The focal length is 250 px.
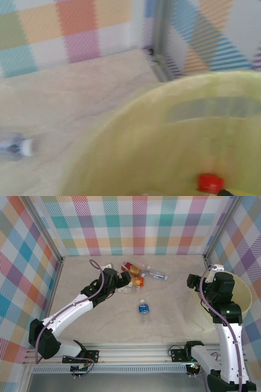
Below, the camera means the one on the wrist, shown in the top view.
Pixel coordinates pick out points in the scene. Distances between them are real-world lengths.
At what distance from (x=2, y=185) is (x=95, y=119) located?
22.5 cm

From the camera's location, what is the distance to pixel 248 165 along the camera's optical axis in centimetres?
26.8

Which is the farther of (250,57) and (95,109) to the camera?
(95,109)

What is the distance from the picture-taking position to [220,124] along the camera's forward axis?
0.807 ft

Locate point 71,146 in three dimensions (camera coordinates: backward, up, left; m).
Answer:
(-0.495, -0.099, 0.120)

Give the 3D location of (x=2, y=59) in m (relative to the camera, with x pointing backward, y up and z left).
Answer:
(-0.596, 0.097, 0.320)

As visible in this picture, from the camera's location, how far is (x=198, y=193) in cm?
30.2

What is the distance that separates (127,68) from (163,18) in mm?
151

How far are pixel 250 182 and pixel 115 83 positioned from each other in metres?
0.397

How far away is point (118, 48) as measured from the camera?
2.296 ft

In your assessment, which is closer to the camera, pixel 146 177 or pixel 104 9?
pixel 146 177

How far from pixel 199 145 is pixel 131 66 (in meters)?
0.417

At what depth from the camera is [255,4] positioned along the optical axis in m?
0.387

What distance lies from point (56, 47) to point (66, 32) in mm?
49

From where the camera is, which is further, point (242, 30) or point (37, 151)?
point (37, 151)

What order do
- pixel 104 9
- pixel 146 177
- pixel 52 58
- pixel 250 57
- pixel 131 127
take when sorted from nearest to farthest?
pixel 131 127, pixel 146 177, pixel 250 57, pixel 104 9, pixel 52 58

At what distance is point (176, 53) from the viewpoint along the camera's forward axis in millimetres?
665

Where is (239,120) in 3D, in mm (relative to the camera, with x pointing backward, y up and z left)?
(-240, -22, -100)

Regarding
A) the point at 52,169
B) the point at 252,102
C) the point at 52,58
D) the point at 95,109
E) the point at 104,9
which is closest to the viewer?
the point at 252,102

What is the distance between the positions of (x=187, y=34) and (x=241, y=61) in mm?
180

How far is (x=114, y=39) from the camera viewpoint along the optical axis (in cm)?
67.4

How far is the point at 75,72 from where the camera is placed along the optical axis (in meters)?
0.641

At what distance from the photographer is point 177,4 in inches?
23.60
